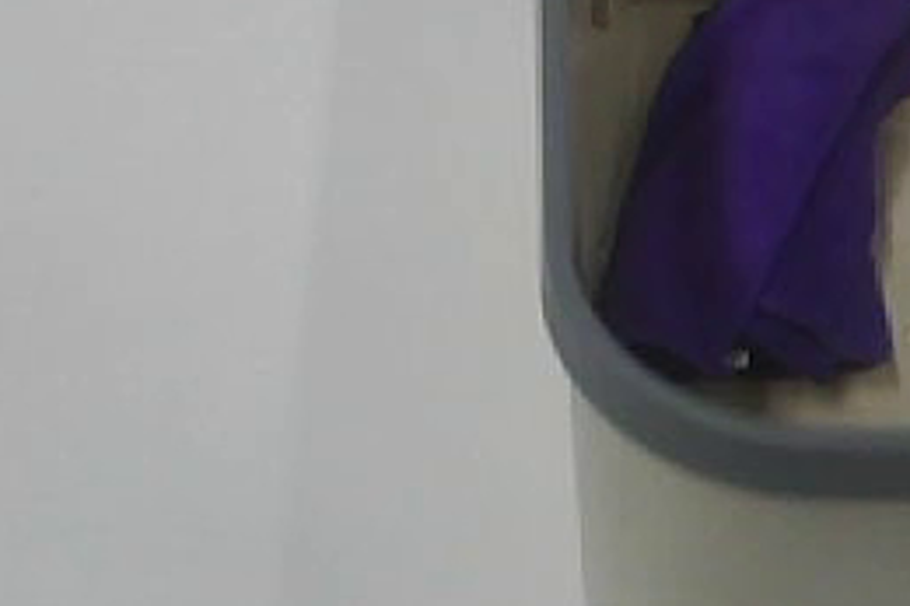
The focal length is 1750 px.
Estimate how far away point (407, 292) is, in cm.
56.8
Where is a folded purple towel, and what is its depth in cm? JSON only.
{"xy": [778, 166], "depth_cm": 54.0}
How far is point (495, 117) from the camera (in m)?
0.615
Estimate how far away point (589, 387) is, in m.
0.311
